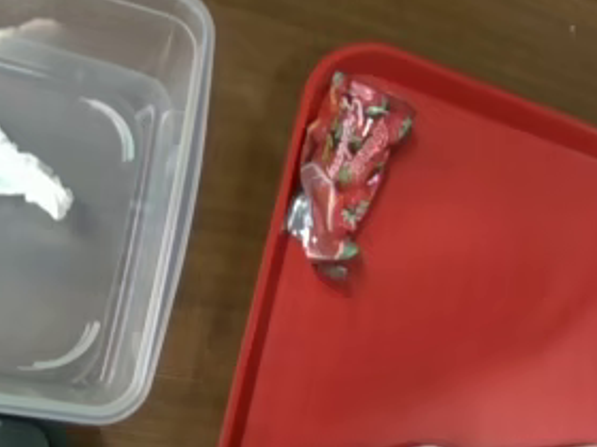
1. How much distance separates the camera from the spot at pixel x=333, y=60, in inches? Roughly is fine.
16 in.
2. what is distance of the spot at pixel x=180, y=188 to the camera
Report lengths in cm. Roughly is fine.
28 cm.
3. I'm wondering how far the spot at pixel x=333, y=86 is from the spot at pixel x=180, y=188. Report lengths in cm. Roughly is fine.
17 cm.
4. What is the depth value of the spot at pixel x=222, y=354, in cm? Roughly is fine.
37 cm.
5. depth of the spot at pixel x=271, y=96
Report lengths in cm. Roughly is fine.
42 cm.
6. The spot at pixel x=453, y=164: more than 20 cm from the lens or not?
Yep.
